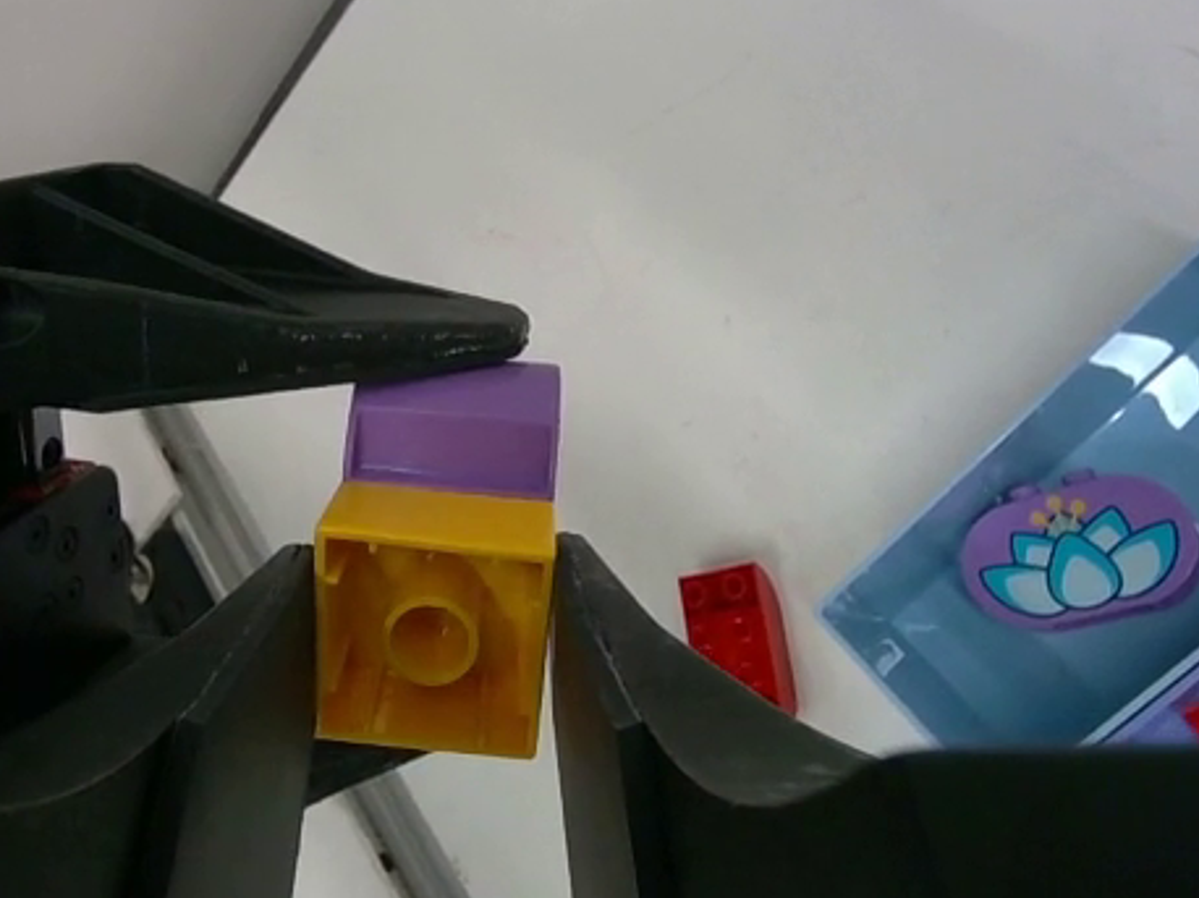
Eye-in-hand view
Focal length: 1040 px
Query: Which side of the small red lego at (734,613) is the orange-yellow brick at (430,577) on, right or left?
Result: Left
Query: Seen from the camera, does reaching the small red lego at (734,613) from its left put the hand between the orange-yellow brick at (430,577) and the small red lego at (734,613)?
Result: Yes
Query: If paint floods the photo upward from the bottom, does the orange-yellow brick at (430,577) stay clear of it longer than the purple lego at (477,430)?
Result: No
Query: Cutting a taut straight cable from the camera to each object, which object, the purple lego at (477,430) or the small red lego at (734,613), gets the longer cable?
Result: The small red lego
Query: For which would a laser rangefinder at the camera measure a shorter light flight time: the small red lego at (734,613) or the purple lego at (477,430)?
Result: The purple lego
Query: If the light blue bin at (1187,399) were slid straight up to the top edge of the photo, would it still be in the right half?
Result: Yes
